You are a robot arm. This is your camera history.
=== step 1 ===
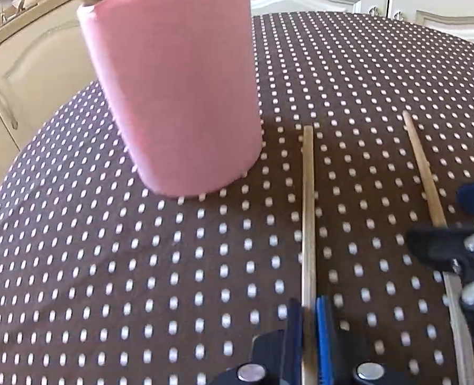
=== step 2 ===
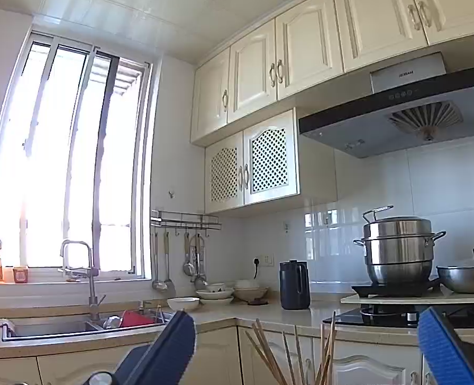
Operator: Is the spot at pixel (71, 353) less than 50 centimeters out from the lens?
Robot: Nope.
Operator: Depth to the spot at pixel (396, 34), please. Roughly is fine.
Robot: 103 centimeters.
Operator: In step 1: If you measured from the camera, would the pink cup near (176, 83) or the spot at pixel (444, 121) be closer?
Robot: The pink cup near (176, 83).
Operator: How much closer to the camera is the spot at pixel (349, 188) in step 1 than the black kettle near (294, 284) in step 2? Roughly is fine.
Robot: 124 centimeters.
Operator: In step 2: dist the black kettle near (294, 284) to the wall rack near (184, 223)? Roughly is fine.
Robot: 76 centimeters.
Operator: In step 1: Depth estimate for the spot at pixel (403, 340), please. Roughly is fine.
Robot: 11 centimeters.
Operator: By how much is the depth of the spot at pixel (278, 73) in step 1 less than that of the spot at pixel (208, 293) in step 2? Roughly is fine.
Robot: 143 centimeters.
